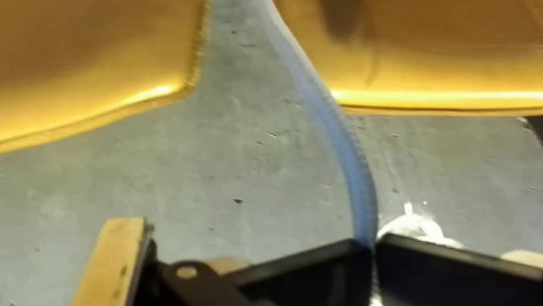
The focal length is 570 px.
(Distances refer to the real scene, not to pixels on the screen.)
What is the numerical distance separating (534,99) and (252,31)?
11.83 inches

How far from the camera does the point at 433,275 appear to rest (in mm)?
131

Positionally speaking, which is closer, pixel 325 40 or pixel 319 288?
pixel 319 288

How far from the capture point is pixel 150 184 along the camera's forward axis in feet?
1.575

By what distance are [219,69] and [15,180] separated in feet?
0.705

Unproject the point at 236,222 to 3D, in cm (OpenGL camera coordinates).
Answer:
(-2.8, -5.6, -44.7)

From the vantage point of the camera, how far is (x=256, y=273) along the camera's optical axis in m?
0.119

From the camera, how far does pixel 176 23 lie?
37.0 centimetres

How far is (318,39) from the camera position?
38.8cm

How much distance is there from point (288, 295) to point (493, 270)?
4.4 cm

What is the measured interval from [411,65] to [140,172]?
24.6 cm

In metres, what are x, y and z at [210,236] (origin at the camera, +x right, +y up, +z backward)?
(-0.048, -0.066, -0.440)

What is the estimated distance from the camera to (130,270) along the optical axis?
0.112m

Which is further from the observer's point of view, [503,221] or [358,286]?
[503,221]

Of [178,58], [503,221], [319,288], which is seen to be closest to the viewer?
[319,288]

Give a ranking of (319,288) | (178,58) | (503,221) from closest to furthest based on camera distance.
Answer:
1. (319,288)
2. (178,58)
3. (503,221)

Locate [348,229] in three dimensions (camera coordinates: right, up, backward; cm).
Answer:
(5.9, -5.8, -43.2)

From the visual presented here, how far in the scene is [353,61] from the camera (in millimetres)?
376

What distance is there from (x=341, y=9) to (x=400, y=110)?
3.61 inches

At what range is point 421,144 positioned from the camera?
1.575 feet

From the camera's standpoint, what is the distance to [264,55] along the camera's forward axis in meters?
0.563

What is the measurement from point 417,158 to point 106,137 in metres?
0.276

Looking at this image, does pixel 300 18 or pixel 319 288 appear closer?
pixel 319 288
